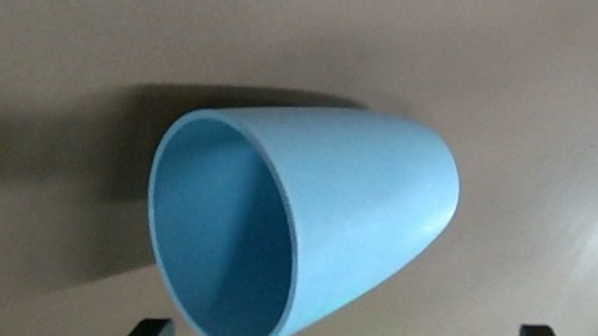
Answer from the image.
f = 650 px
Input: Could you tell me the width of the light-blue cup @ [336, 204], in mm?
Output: Around 64 mm
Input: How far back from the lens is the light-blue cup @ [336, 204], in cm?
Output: Around 18.0 cm
